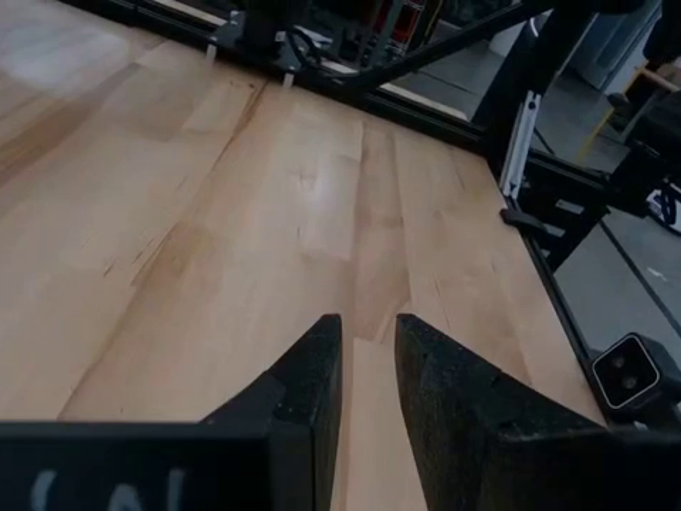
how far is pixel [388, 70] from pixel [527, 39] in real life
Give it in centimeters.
19.5 centimeters.
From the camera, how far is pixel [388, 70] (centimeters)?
62.9 centimeters.
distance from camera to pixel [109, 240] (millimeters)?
298 millimeters.
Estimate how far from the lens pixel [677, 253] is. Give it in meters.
3.303 meters.
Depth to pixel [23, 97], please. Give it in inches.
15.3 inches.
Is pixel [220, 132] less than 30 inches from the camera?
Yes.
